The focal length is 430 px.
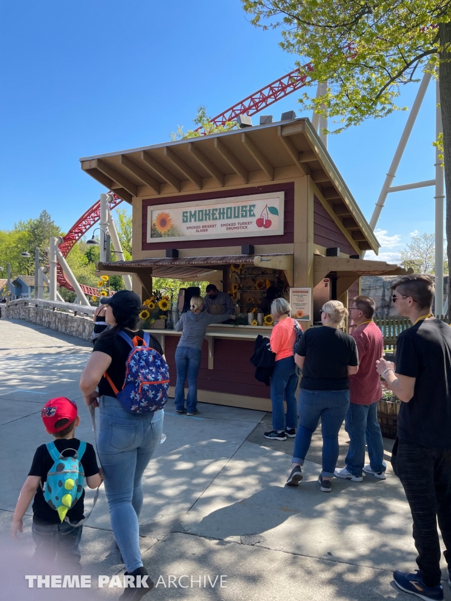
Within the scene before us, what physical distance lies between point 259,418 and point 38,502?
4381 millimetres

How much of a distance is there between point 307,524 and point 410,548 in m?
0.74

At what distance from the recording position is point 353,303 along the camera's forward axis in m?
4.29

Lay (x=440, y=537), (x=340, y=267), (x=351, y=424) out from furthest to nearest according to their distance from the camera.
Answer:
(x=340, y=267) → (x=351, y=424) → (x=440, y=537)

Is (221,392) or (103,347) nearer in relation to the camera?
(103,347)

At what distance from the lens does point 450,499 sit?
2578 millimetres

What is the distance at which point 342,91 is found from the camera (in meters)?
9.18

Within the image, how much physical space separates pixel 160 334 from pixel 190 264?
155cm

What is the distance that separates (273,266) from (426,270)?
38316 millimetres

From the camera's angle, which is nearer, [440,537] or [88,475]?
[88,475]

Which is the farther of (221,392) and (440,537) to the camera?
(221,392)

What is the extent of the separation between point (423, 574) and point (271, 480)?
176 cm

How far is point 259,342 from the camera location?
5422mm

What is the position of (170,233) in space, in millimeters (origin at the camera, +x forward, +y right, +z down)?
(7520, -973, -1179)

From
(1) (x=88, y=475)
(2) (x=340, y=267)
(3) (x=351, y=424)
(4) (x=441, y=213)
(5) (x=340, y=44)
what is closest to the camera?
(1) (x=88, y=475)

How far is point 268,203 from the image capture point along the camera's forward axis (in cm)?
667

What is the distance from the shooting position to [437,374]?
8.11ft

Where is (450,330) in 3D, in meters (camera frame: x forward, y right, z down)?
(2.61, 1.37, 0.18)

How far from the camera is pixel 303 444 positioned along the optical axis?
4.00m

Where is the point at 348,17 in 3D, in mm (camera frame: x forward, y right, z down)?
(8211, 2356, -5415)

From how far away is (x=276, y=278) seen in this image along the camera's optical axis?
8125mm

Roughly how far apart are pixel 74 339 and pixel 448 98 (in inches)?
575

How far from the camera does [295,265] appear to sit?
640cm
